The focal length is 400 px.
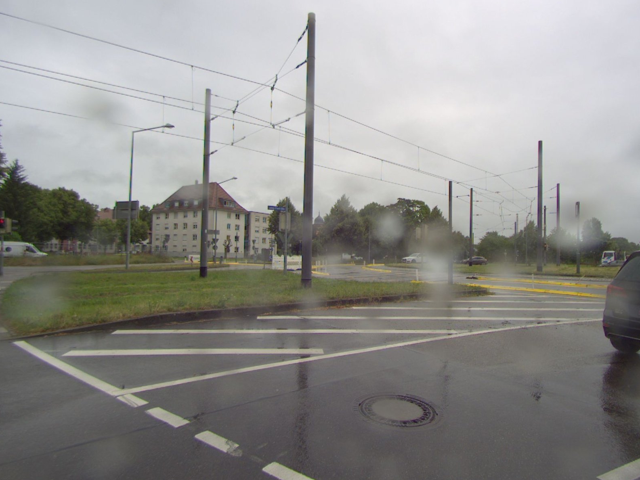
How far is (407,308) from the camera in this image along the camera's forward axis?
891 cm

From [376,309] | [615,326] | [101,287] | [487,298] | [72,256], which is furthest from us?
[72,256]

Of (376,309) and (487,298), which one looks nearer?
(376,309)

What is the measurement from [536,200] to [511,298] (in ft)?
60.7

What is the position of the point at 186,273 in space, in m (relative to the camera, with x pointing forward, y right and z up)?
(19.17, -6.33, -1.55)

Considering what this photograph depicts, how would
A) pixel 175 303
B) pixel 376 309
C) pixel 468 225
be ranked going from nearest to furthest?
pixel 175 303 → pixel 376 309 → pixel 468 225

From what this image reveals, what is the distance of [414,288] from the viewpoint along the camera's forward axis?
11.2m

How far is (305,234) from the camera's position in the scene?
1251 cm

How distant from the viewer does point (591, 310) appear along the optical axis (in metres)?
5.06

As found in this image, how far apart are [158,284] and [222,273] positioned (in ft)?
19.4

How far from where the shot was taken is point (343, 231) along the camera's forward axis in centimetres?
7149

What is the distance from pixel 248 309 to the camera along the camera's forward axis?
8.12 meters

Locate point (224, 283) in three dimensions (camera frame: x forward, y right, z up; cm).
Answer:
(1498, -357, -156)

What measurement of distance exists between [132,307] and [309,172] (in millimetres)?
6964

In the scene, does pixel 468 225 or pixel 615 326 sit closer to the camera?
pixel 615 326

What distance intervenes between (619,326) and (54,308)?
30.7 ft

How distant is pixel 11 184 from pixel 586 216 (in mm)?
113290

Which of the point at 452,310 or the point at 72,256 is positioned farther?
the point at 72,256

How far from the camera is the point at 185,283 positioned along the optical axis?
14.8 m

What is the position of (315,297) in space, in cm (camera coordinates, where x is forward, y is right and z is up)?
(904, -10, -125)

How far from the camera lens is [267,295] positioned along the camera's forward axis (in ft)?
29.5

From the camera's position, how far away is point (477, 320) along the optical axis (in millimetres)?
7547

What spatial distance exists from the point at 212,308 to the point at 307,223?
5472 mm
